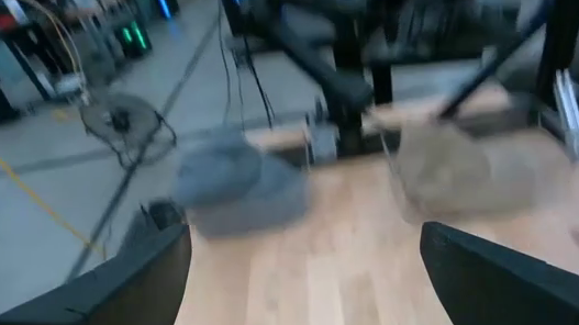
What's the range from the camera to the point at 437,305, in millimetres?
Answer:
475
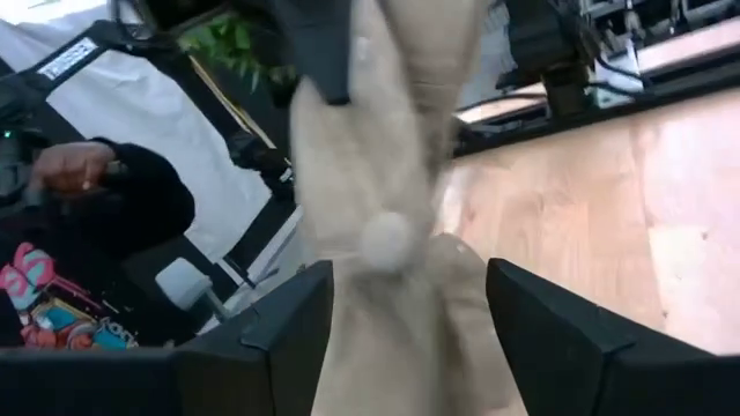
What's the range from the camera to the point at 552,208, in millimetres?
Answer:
434
